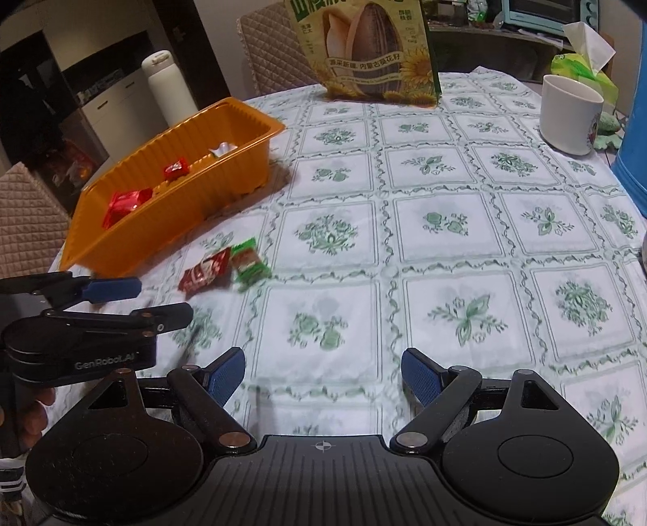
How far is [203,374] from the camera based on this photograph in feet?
0.306

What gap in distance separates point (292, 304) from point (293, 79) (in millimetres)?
1070

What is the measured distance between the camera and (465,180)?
0.255 metres

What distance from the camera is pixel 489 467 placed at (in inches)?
1.71

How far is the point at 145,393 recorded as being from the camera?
3.08 inches

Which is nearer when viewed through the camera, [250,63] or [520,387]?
[520,387]

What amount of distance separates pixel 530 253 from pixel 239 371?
217 millimetres

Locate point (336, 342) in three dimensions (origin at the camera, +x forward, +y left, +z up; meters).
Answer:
(0.192, -0.008, -0.040)

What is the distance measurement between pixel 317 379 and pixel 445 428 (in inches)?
4.96

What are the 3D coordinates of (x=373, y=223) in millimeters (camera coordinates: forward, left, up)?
(245, -42, 47)

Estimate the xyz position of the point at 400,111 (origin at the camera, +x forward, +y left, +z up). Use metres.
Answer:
(0.361, -0.106, 0.231)

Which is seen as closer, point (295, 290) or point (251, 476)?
point (251, 476)

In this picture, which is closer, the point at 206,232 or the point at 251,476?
the point at 251,476

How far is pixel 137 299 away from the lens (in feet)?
0.846

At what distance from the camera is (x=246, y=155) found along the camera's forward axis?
26.4cm

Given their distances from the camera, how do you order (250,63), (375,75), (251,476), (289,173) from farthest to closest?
1. (250,63)
2. (375,75)
3. (289,173)
4. (251,476)

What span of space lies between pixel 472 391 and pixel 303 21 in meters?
0.470

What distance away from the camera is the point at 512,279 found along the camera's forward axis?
18.7 centimetres

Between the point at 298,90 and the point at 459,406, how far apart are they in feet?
1.945

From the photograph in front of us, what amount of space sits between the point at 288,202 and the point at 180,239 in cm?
12.0

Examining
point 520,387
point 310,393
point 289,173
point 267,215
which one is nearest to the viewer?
point 520,387

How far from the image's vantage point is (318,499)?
41 mm

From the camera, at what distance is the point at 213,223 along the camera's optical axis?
293 millimetres
